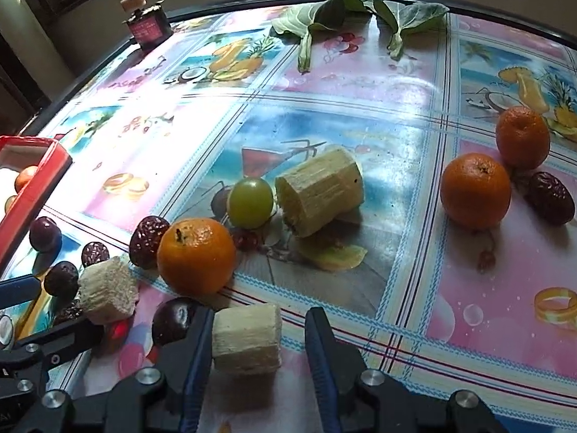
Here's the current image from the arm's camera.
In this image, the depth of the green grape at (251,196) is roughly 15.4cm.
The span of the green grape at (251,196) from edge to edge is 2.2cm.
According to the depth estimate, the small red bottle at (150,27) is 37.2cm from the camera.
